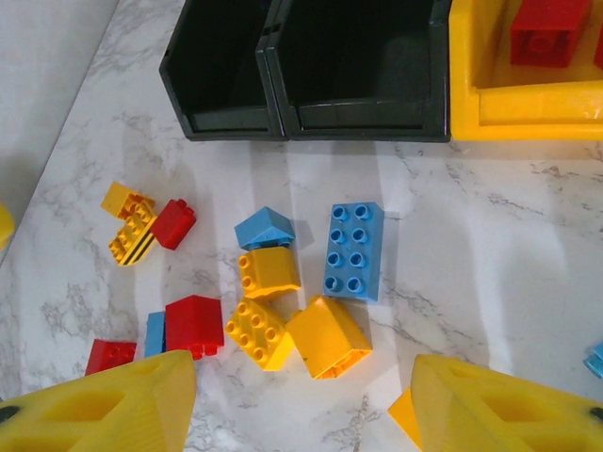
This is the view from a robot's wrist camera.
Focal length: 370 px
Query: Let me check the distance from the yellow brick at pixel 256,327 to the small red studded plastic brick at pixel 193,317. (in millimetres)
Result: approximately 55 millimetres
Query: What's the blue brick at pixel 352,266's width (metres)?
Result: approximately 0.04 metres
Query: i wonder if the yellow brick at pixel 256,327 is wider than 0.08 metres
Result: no
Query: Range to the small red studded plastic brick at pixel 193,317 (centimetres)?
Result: approximately 28 centimetres
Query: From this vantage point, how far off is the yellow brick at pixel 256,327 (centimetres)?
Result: approximately 26 centimetres
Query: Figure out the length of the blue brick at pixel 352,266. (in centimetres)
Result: approximately 6 centimetres
